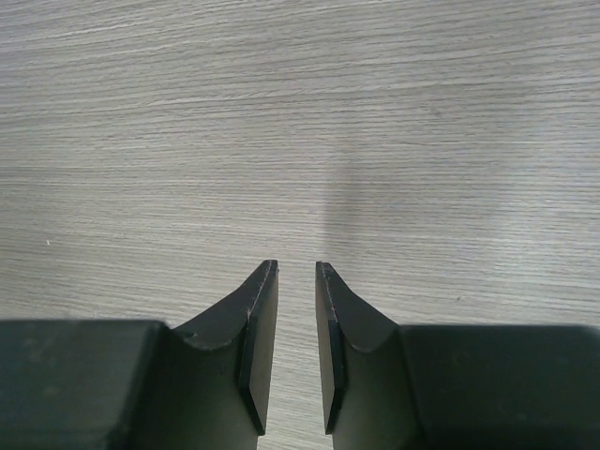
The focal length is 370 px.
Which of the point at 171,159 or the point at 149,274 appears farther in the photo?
the point at 149,274

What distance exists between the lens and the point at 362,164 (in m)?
0.215

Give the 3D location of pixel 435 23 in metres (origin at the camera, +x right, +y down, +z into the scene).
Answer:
(0.071, -0.106, 0.191)

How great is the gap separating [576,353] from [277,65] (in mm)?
218

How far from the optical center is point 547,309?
7.82 inches

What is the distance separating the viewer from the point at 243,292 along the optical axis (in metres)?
0.106

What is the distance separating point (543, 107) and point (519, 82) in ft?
0.057

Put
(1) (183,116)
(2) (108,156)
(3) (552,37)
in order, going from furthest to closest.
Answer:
(2) (108,156), (1) (183,116), (3) (552,37)

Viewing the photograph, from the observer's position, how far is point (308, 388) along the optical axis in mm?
250

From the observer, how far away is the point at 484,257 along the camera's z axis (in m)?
0.204

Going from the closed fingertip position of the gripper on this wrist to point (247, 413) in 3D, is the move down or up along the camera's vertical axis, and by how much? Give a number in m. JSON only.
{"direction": "down", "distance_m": 0.023}

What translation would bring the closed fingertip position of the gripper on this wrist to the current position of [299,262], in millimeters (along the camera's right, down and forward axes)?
(2, 7, 87)

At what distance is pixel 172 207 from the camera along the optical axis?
256 mm

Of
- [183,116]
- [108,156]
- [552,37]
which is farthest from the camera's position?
[108,156]

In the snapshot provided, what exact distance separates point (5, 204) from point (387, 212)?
0.311 metres

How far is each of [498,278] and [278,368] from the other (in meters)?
0.152

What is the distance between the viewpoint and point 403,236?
0.704ft

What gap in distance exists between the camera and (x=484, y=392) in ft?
0.102

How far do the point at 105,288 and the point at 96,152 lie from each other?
0.105 m

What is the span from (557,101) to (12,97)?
14.47 inches

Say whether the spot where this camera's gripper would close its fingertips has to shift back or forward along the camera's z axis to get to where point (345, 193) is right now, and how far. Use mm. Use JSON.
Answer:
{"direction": "forward", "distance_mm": 71}

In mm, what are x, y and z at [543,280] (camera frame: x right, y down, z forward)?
(131, 30, 197)

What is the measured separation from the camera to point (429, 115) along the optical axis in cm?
20.0

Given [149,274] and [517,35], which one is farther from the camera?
[149,274]

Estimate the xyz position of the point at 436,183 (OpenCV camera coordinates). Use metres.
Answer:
(0.075, -0.023, 0.204)

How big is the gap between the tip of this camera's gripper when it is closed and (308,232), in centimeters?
8.3
